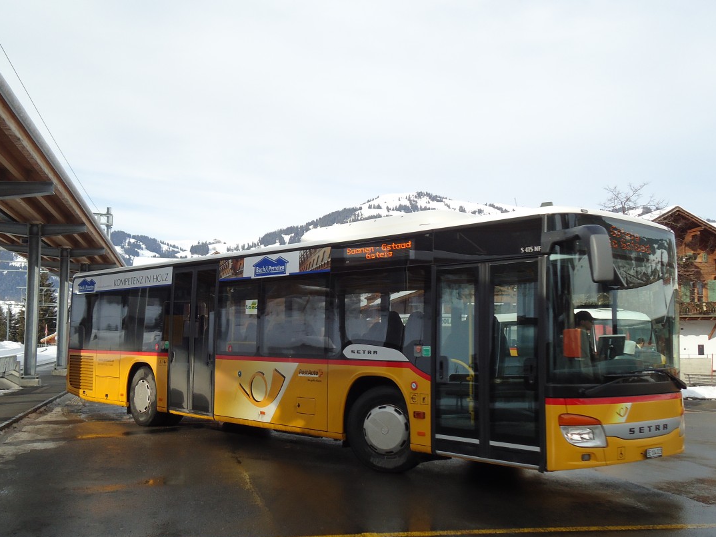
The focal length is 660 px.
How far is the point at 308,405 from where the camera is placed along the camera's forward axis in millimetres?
8727

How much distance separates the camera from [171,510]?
6270 millimetres

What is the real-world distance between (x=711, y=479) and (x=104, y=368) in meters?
10.7

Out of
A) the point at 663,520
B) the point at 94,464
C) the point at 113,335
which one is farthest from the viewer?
the point at 113,335

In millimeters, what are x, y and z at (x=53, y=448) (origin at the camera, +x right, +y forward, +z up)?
(-4547, 9706, -2678)

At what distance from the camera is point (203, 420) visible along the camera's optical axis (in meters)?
13.3

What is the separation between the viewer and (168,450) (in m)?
9.61

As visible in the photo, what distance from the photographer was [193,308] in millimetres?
10945

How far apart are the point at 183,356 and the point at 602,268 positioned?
729 cm

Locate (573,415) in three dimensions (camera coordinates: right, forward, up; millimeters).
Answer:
(2058, 6323, -1404)

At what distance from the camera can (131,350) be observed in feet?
40.5

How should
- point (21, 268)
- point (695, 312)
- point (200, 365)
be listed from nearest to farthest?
1. point (200, 365)
2. point (695, 312)
3. point (21, 268)

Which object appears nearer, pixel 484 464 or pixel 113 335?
pixel 484 464

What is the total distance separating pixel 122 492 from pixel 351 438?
2.73m

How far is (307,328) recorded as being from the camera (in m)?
8.87

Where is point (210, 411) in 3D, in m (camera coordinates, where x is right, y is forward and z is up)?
(-2.34, 10.36, -2.26)

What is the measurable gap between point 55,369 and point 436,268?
77.4 feet

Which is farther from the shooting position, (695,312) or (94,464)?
(695,312)

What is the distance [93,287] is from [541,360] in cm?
1050

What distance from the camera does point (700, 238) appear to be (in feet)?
138

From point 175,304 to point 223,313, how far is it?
1.47m

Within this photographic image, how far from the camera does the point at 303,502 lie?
6.57 meters

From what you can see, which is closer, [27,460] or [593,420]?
[593,420]
